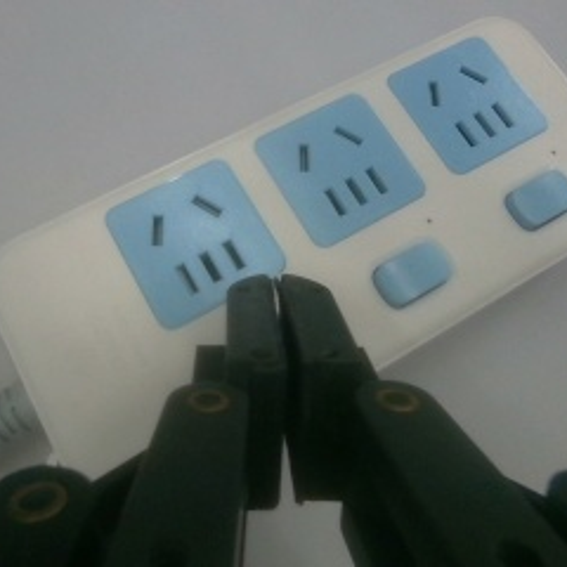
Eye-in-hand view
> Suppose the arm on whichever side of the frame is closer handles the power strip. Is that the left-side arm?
No
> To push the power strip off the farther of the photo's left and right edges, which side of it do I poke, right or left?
Right
